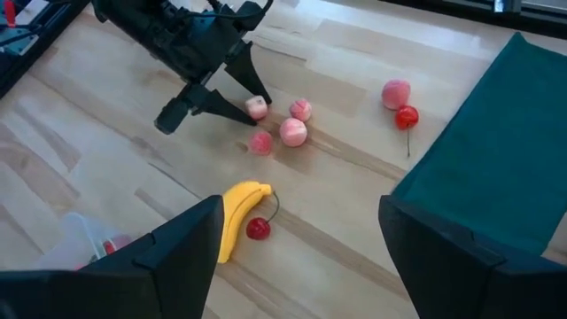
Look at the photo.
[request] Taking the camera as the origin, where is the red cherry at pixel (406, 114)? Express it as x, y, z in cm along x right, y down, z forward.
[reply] (13.3, -4.8, 31.1)
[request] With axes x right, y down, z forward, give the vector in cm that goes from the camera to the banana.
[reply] (-4.2, 3.9, 31.5)
